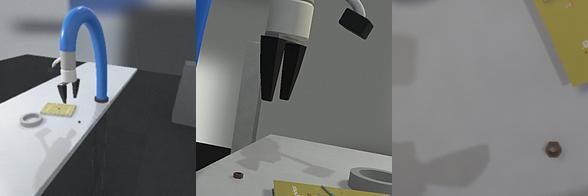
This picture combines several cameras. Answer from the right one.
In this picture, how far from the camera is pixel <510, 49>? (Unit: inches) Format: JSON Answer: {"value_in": 9.3}
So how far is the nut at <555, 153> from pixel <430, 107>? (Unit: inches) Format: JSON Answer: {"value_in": 4.7}
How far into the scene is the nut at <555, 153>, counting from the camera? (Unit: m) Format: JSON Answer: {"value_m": 0.259}
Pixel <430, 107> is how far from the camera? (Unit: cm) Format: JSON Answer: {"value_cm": 27.0}
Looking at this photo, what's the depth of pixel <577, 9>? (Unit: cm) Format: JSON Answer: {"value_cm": 20.2}
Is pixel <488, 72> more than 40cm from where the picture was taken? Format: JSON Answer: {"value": false}
